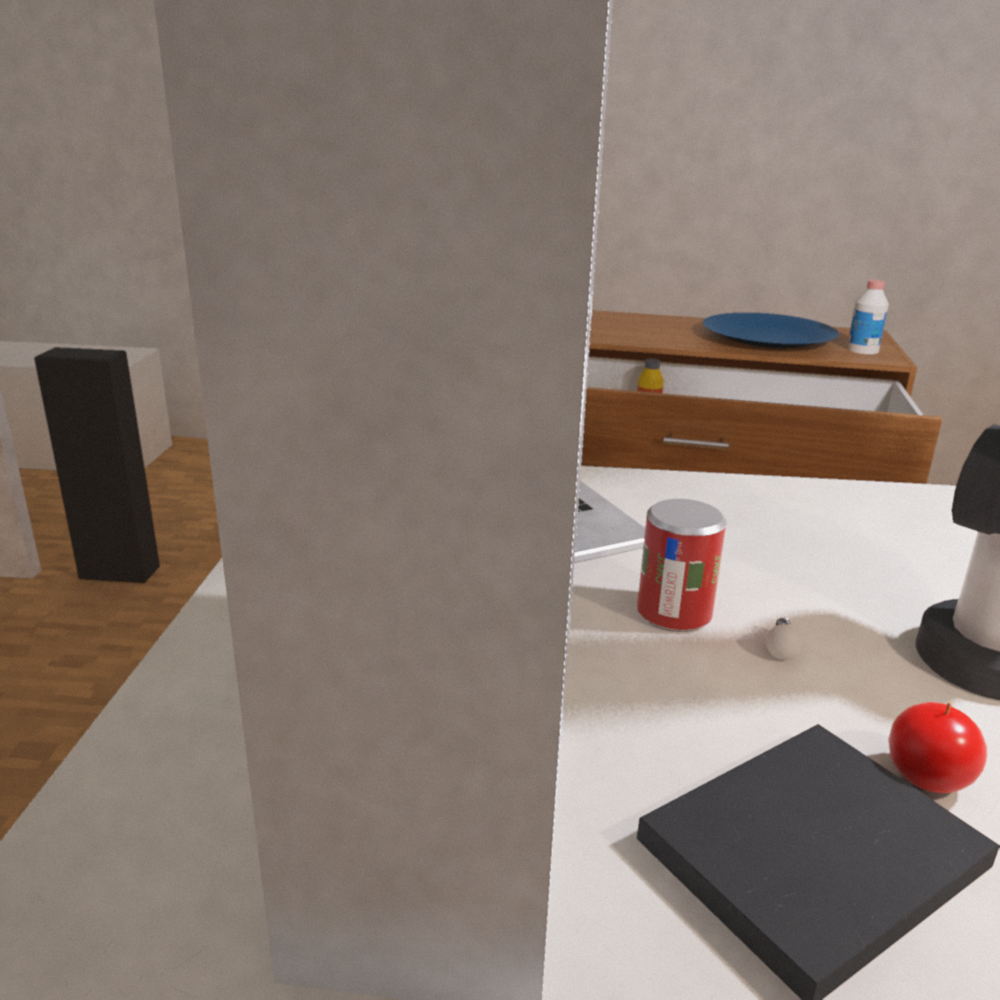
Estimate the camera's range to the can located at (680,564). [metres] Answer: 0.798
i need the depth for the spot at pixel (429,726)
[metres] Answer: 0.405
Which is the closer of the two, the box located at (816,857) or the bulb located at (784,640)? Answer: box
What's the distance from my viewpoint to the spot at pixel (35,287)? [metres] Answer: 3.176
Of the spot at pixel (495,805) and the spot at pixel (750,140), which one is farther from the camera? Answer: spot at pixel (750,140)
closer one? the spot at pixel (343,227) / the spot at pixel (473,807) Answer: spot at pixel (343,227)
